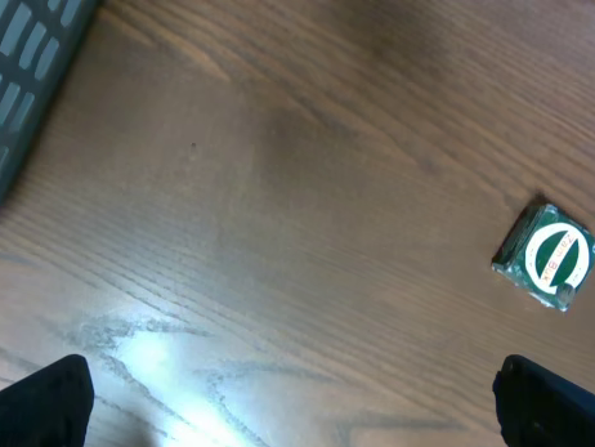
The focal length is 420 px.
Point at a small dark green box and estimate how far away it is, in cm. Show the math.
Location: (549, 255)
Endpoints: (512, 229), (585, 280)
Size in pixels = sqrt((585 - 512)^2 + (280 - 229)^2) = 89 px
Physical size: about 6.8 cm
Distance = focal length * physical size / size in pixels = 420 * 6.8 / 89 = 32.1 cm
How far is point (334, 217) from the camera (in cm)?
33.0
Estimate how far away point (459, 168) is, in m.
0.341
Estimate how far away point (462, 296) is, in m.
0.347
